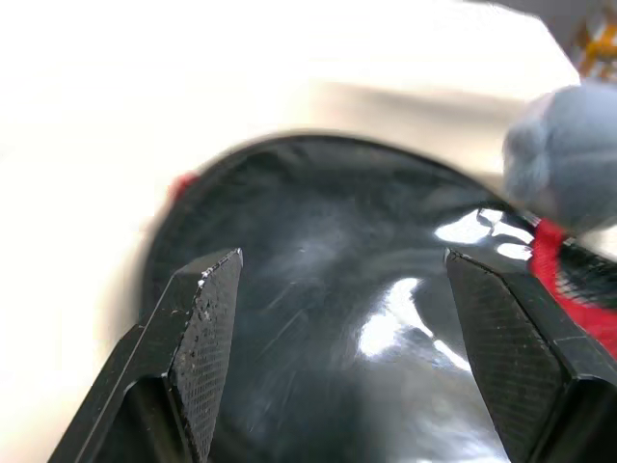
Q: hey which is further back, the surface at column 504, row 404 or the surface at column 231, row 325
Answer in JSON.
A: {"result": "surface at column 231, row 325"}
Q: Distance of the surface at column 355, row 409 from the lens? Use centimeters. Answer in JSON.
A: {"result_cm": 12}
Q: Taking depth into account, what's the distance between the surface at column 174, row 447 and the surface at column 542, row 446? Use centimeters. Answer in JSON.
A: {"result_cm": 6}
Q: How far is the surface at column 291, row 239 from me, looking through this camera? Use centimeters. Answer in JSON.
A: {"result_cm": 16}
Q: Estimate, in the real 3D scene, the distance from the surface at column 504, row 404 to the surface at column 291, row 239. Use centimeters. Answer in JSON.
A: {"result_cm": 10}
